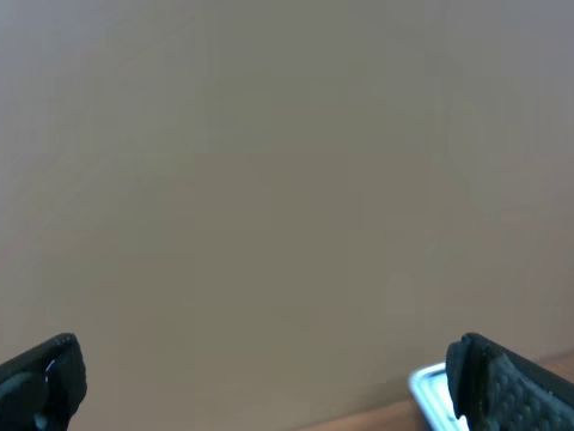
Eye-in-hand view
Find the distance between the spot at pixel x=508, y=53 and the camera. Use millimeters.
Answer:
about 460 millimeters
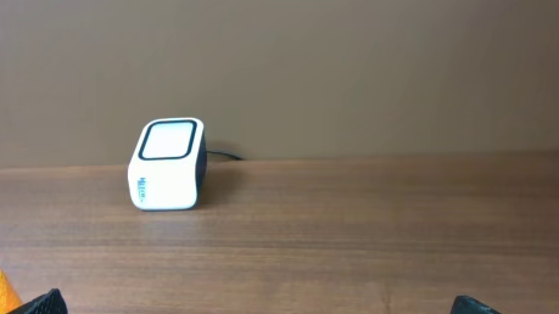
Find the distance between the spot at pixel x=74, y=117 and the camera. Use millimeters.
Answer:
about 627 millimeters
